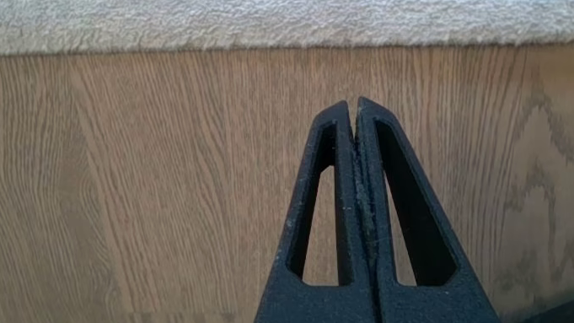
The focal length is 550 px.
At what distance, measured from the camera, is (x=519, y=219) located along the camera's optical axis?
19.82 inches

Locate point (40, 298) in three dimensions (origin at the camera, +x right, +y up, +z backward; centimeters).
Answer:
(-25.7, -14.2, -58.5)

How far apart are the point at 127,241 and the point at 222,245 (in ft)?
0.31

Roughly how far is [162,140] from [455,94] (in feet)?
0.84

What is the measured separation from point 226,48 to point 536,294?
0.39 meters

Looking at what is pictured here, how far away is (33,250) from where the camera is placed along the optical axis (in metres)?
0.56

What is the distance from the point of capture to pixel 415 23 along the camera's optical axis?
0.42m

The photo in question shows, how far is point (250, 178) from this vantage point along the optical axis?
0.50 m

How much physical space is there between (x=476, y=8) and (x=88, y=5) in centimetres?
29.9

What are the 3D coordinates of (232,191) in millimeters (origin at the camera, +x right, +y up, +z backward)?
(-49, -27, -509)

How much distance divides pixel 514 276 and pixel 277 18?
0.34 metres

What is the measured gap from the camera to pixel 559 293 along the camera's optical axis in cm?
53.7

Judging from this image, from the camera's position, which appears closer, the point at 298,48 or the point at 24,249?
the point at 298,48

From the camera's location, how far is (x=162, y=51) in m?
0.45

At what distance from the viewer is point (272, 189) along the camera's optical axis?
1.659 feet

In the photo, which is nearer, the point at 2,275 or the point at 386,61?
the point at 386,61

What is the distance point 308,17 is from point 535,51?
0.610 ft

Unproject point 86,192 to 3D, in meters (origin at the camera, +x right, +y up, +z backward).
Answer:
(-0.187, -0.029, -0.520)

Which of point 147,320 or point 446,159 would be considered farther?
point 147,320

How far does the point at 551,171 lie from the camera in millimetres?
479

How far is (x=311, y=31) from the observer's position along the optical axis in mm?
429
